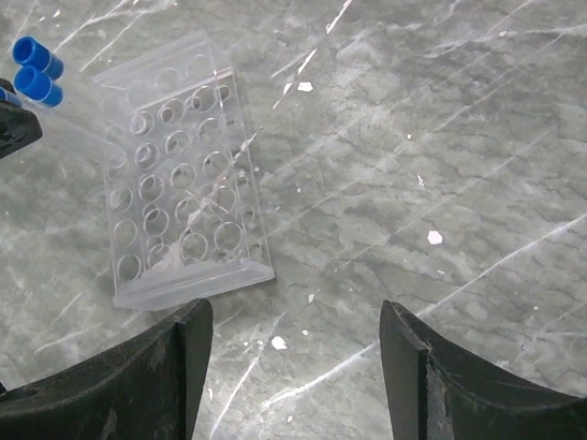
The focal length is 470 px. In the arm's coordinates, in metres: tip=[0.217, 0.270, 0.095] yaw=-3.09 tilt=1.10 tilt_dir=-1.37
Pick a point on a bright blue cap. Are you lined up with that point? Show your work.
Bright blue cap: at (34, 56)
Spot straight below the gripper: (352, 327)
Offset right in the image ~ -0.121 m
Offset up in the image ~ 0.115 m
Image right, in the arm's axes = (cos(yaw), sin(yaw)) = (cos(-3.09), sin(-3.09)) = (-0.999, -0.052)
Image up, in the arm's axes = (-sin(yaw), cos(yaw)) = (0.052, -0.999)
Move = offset right * image right + offset up * image up = -0.121 * (-0.999, -0.052) + 0.115 * (0.052, -0.999) = (0.127, -0.109) m
Target = tip + move = (0.217, 0.270) + (0.127, -0.109) = (0.344, 0.161) m
Length of the move = sqrt(0.127**2 + (-0.109)**2) = 0.167 m
Lined up (within 0.02 m)? 0.167 >= 0.02, so no
